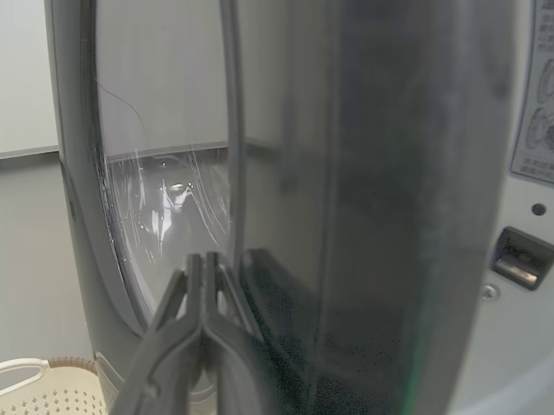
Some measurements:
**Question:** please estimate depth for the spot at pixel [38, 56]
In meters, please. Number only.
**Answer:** 1.136

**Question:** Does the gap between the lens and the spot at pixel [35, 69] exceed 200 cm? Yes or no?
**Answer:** No.

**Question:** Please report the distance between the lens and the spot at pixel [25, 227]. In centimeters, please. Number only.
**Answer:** 90.5

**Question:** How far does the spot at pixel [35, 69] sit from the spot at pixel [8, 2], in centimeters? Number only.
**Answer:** 19.5

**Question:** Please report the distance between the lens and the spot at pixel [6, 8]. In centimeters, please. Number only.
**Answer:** 101.5

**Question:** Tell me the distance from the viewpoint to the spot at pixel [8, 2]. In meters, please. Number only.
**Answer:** 1.016

